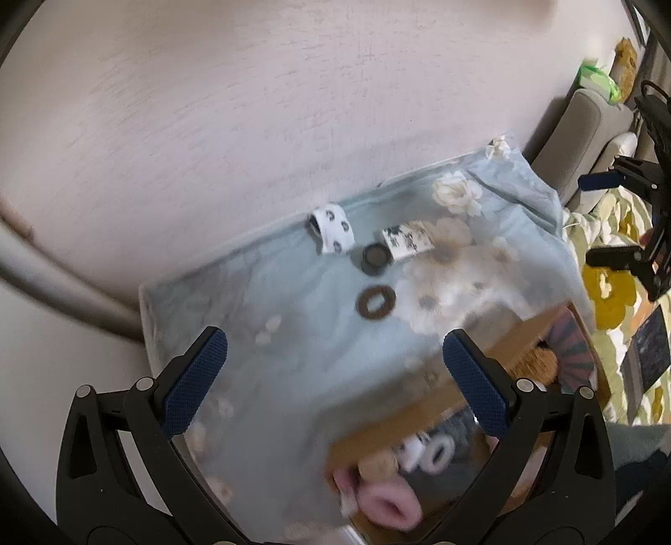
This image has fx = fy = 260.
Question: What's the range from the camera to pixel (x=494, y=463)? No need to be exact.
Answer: 4 cm

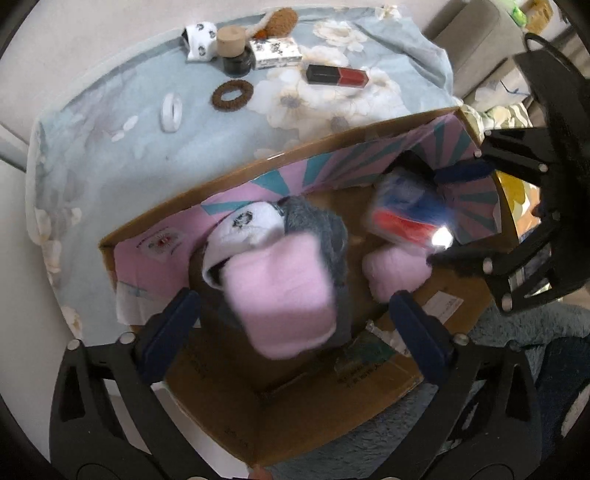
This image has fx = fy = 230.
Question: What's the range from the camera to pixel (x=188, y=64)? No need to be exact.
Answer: 22 cm

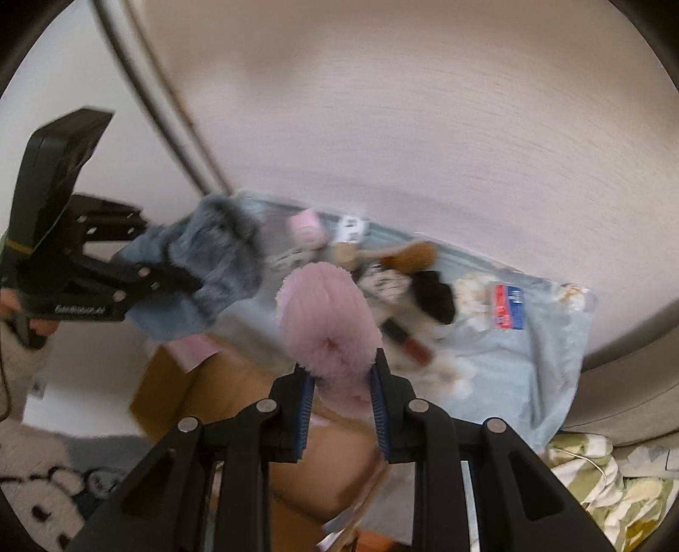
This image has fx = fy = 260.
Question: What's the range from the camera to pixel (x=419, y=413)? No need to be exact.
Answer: 7 cm

